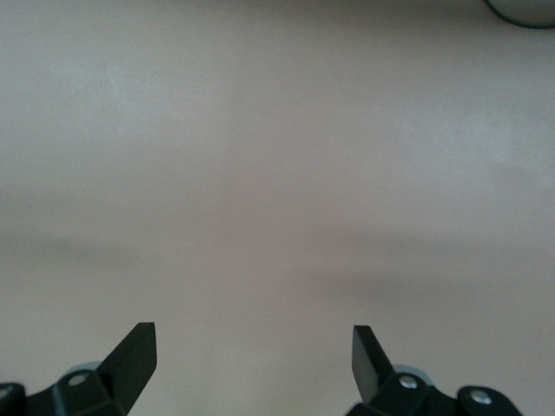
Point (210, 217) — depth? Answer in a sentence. Point (210, 217) sits about 22.9 inches away.
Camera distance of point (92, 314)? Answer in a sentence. Its depth is about 23.8 inches.
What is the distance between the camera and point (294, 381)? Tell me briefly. Close to 25.3 inches.
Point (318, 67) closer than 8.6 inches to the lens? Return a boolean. false
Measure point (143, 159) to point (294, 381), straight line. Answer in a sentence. That's roughly 19.5 inches.
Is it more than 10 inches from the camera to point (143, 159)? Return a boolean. true
